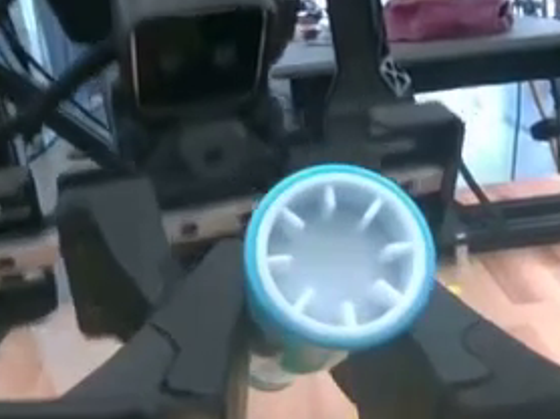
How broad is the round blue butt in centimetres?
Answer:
2.1 cm
